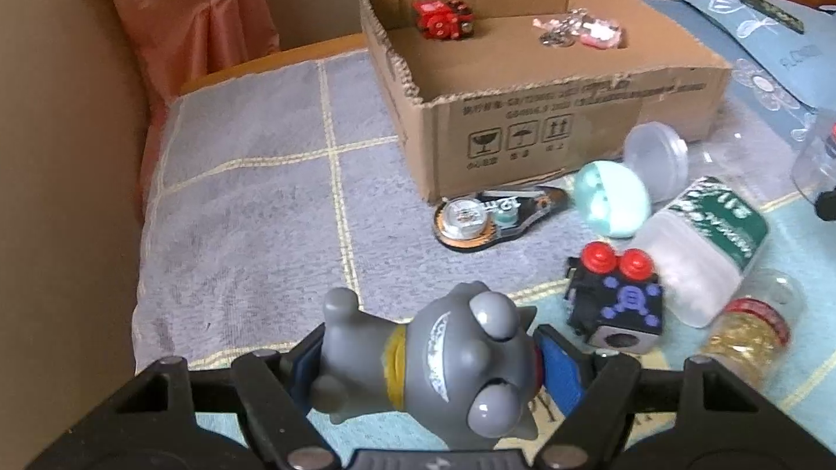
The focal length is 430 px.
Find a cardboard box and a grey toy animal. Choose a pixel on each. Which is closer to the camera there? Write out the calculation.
Cardboard box: at (495, 107), depth: about 22.6 cm
Grey toy animal: at (463, 367), depth: about 11.0 cm
Depths: 11.0 < 22.6
Closer: grey toy animal
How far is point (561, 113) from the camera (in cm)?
24.4
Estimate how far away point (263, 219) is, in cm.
26.7
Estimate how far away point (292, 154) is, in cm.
30.7
